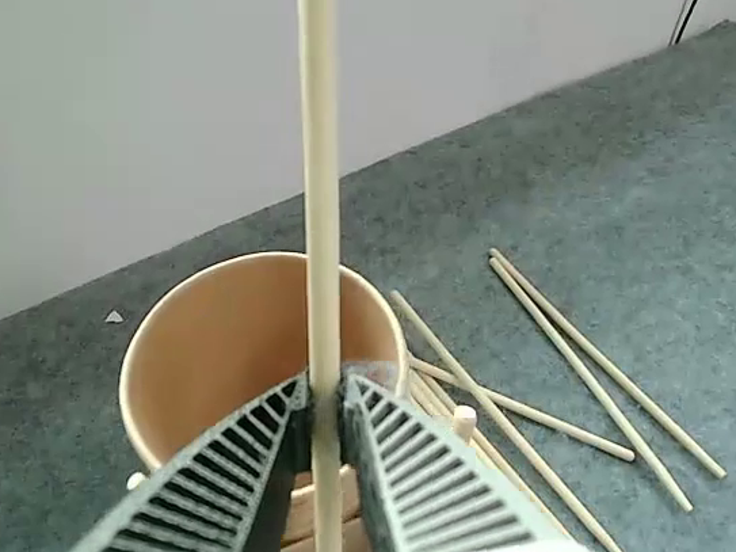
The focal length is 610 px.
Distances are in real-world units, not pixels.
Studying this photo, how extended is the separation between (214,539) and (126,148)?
36.3cm

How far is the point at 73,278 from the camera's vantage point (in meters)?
0.436

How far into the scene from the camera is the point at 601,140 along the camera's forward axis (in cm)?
52.1

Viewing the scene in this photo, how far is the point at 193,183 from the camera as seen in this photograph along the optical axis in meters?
0.441

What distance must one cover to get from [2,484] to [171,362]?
0.221 meters

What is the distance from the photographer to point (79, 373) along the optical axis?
0.387 m

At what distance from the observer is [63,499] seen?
32.7cm

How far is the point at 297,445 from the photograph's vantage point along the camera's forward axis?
0.121m

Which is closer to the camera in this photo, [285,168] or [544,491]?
[544,491]

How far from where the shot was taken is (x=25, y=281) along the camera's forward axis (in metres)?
0.418

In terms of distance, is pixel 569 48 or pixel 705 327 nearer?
pixel 705 327

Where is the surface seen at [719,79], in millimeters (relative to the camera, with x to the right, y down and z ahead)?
(317, -178, 573)

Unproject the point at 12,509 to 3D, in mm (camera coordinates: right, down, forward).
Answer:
(-194, 127, 325)

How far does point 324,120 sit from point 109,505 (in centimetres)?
29.3

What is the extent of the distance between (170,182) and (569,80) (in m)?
0.373

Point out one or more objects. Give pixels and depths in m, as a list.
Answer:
- wooden chopstick [317, 174]: 0.112 m
- brown paper cup [232, 337]: 0.211 m

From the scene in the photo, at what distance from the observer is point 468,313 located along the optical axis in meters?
0.400

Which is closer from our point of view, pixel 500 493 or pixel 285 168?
pixel 500 493
